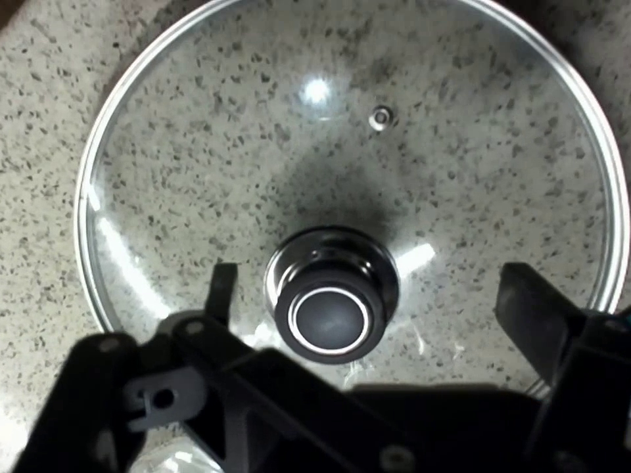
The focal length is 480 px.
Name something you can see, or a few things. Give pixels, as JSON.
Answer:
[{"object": "glass lid", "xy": [225, 164]}]

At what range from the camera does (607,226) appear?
23.5 cm

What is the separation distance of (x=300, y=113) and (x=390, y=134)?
0.140ft

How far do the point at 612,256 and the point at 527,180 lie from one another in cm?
5.4

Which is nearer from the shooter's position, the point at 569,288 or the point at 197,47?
the point at 197,47

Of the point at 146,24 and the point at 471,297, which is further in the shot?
the point at 471,297

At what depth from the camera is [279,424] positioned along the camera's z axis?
8.2 centimetres

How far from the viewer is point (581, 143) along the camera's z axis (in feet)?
0.730

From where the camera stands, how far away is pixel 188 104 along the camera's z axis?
22.6 cm

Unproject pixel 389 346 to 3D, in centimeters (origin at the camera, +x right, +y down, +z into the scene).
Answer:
(4.0, 6.0, 26.6)

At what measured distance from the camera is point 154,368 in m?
0.108

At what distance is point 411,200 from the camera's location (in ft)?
0.774

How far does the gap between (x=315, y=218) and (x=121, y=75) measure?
11.5 centimetres

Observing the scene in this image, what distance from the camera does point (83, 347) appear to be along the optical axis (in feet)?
0.338

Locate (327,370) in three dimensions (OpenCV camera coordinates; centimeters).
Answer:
(0.7, 7.6, 27.4)

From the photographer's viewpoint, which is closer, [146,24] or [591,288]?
[146,24]

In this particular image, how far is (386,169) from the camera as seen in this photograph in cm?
23.2
